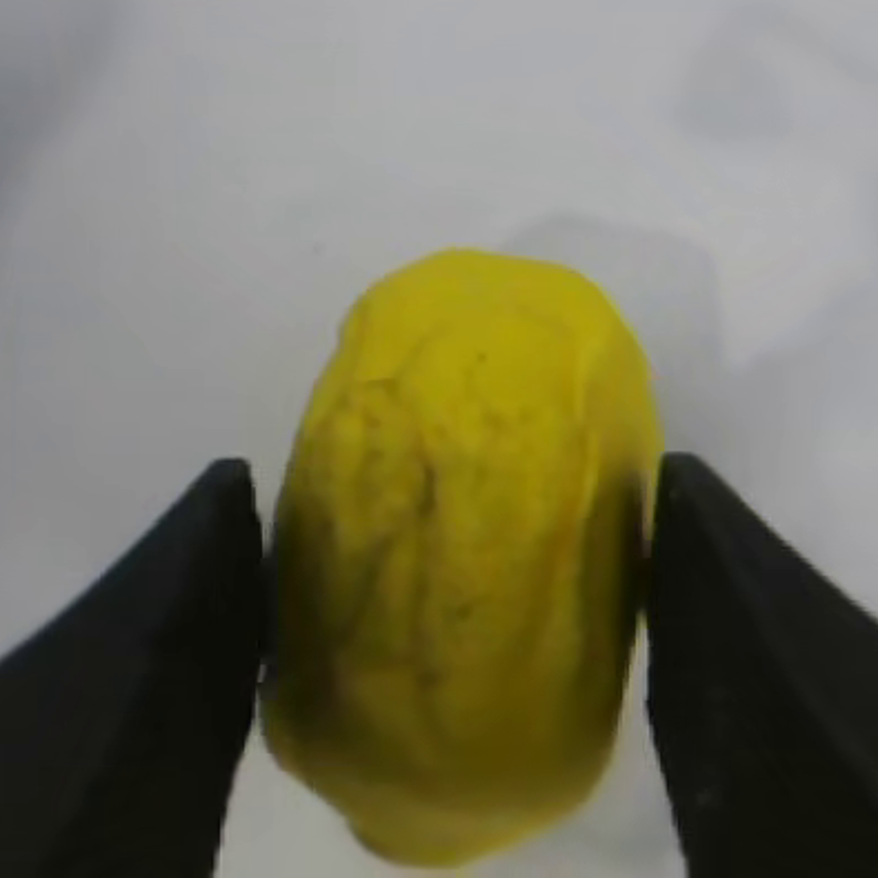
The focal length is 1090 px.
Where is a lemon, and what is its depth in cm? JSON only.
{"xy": [463, 523], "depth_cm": 10.4}
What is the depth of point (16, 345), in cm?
16.9
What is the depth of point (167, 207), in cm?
17.9
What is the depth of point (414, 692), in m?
0.105
